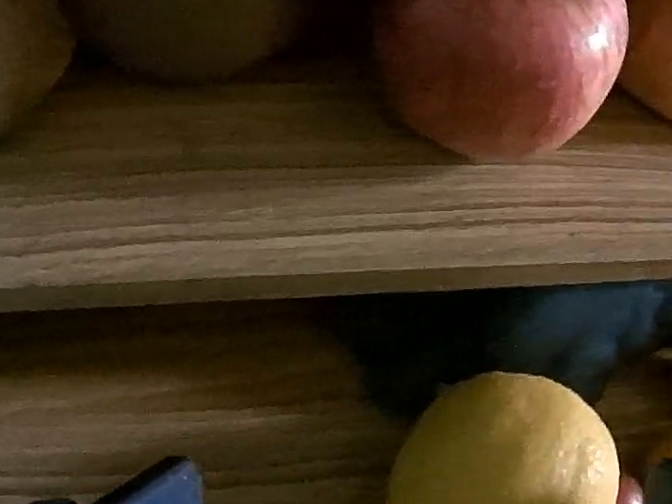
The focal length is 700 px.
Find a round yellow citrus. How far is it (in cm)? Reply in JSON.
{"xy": [503, 476], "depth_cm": 15.3}
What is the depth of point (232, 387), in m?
0.199
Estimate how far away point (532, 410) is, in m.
0.160
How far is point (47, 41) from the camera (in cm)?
13.4
